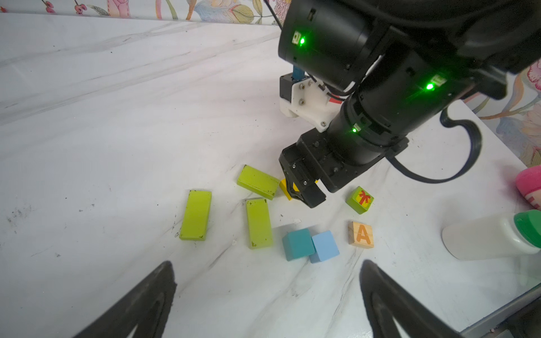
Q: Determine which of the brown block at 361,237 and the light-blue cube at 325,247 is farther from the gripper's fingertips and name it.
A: The brown block
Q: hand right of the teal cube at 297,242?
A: Nope
